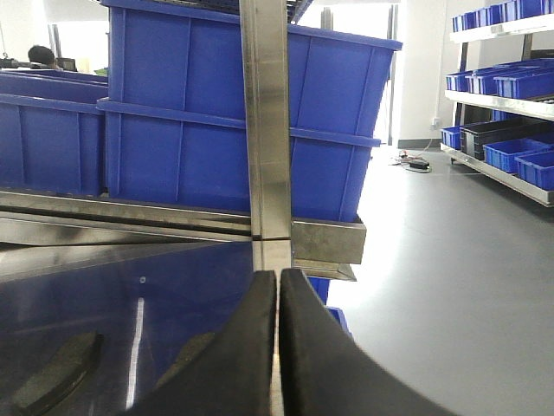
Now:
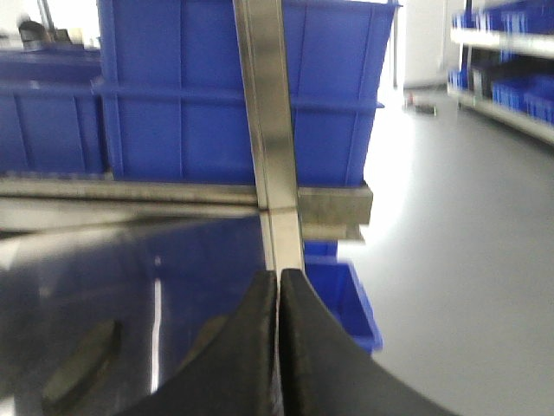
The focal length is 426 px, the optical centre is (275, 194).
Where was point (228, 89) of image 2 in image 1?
[230, 115]
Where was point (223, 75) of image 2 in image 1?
[226, 103]
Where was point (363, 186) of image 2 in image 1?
[357, 222]
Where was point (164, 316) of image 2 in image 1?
[145, 333]
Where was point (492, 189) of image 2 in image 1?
[484, 244]
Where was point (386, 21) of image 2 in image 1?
[385, 59]
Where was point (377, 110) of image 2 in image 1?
[374, 148]
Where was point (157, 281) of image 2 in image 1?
[141, 300]
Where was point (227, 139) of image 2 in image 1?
[225, 165]
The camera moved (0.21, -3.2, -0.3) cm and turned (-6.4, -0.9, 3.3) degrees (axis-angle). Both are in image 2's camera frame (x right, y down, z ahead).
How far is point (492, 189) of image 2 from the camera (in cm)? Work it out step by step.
Match in image 1: (484, 244)
Lens distortion: small
With the camera's turn undone = (484, 244) rotated by (6.4, 0.9, -3.3) degrees = (492, 184)
Parallax in y = 184 − 189 = -5 px, too small to triangulate
Estimated depth ≈ 272.3 cm
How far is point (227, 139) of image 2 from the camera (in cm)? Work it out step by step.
Match in image 1: (225, 165)
Lens distortion: small
With the camera's turn undone = (225, 165) rotated by (6.4, 0.9, -3.3) degrees = (228, 120)
Parallax in y = 120 − 139 = -19 px
Pixels from centre = 120 − 194 = -74 px
Depth = (focal length × move down − pixels from centre × move ahead) ÷ parallax = (426 × (-3.2) − (-74) × (-0.3)) ÷ (-19) = (-1363.2 − 22.2) ÷ (-19) = -1385.4 ÷ (-19) = 72.9 cm
